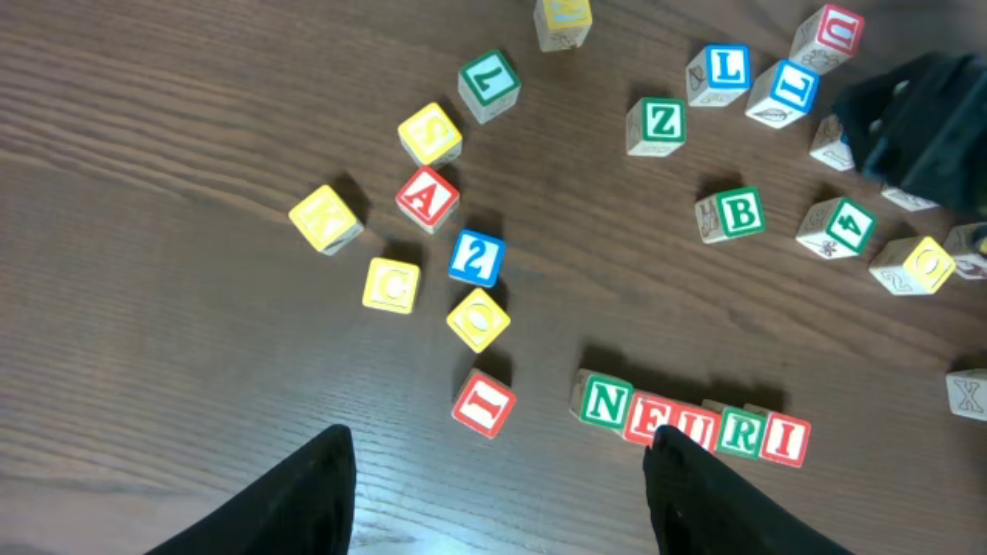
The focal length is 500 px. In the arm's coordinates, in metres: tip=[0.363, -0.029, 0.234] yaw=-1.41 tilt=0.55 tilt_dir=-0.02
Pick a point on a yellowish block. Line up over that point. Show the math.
Yellowish block: at (429, 133)
Going straight down, the gripper lands at: (454, 360)
Offset right in the image ≈ -0.019 m
Offset up in the image ≈ 0.142 m
Image right, in the arm's axes = (cos(yaw), sin(yaw)) = (cos(-1.41), sin(-1.41)) = (0.160, -0.987)
Image up, in the arm's axes = (-sin(yaw), cos(yaw)) = (0.987, 0.160)
Move = offset right * image right + offset up * image up = -0.019 * (0.160, -0.987) + 0.142 * (0.987, 0.160) = (0.137, 0.041) m
New position = tip + move = (0.363, -0.029) + (0.137, 0.041) = (0.500, 0.012) m
Length of the move = sqrt(0.137^2 + 0.041^2) = 0.143 m
Lined up to begin with (within 0.02 m)? 0.143 >= 0.02, so no
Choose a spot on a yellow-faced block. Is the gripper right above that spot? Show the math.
Yellow-faced block: at (478, 321)
Going straight down, the gripper lands at: (454, 360)
Offset right in the image ≈ 0.013 m
Offset up in the image ≈ 0.026 m
Image right, in the arm's axes = (cos(yaw), sin(yaw)) = (cos(-1.41), sin(-1.41)) = (0.160, -0.987)
Image up, in the arm's axes = (-sin(yaw), cos(yaw)) = (0.987, 0.160)
Move = offset right * image right + offset up * image up = 0.013 * (0.160, -0.987) + 0.026 * (0.987, 0.160) = (0.028, -0.009) m
New position = tip + move = (0.363, -0.029) + (0.028, -0.009) = (0.391, -0.038) m
Length of the move = sqrt(0.028^2 + (-0.009)^2) = 0.029 m
Lined up (within 0.02 m)? 0.029 >= 0.02, so no
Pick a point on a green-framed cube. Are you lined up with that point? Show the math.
Green-framed cube: at (488, 77)
Going straight down, the gripper lands at: (454, 360)
Offset right in the image ≈ 0.018 m
Offset up in the image ≈ 0.179 m
Image right, in the arm's axes = (cos(yaw), sin(yaw)) = (cos(-1.41), sin(-1.41)) = (0.160, -0.987)
Image up, in the arm's axes = (-sin(yaw), cos(yaw)) = (0.987, 0.160)
Move = offset right * image right + offset up * image up = 0.018 * (0.160, -0.987) + 0.179 * (0.987, 0.160) = (0.180, 0.011) m
New position = tip + move = (0.363, -0.029) + (0.180, 0.011) = (0.543, -0.018) m
Length of the move = sqrt(0.180^2 + 0.011^2) = 0.180 m
Lined up (within 0.02 m)? 0.180 >= 0.02, so no
